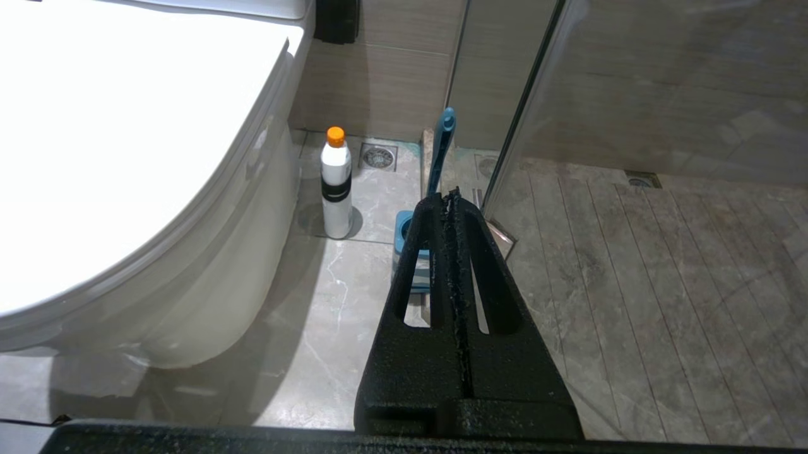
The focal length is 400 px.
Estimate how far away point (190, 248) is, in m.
0.412
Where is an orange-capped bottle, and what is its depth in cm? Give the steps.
Location: (336, 183)
Opposite edges: (321, 182), (351, 182)
Apparent span = 351 − 321 = 30 px
Actual span ≈ 5.4 cm
Distance from the camera = focal length × actual span / apparent span = 400 × 5.4 / 30 = 72.0 cm
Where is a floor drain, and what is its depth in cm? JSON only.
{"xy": [378, 156], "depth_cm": 98.7}
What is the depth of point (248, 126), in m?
0.460
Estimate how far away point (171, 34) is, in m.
0.561
